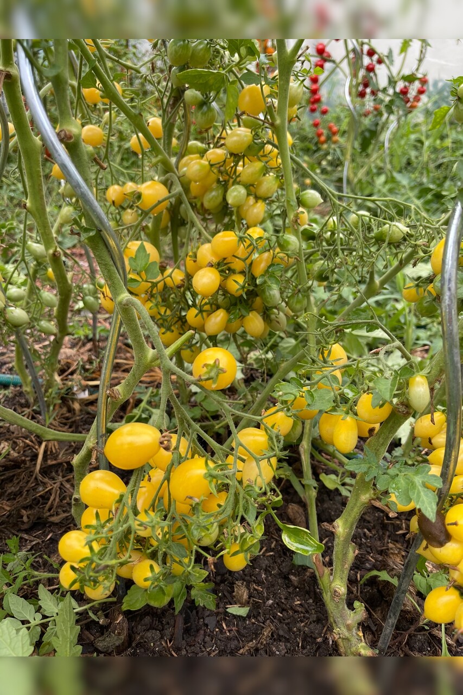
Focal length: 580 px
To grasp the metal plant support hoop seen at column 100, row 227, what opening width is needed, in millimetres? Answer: 10 millimetres
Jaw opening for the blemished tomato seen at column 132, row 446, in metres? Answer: 0.032 metres
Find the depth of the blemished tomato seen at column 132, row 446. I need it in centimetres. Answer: 41.9 centimetres
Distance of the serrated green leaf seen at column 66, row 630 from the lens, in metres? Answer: 0.438 metres
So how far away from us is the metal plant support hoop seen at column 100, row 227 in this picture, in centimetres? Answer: 43.5 centimetres
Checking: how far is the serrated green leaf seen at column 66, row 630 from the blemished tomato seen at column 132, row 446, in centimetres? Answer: 15.3 centimetres
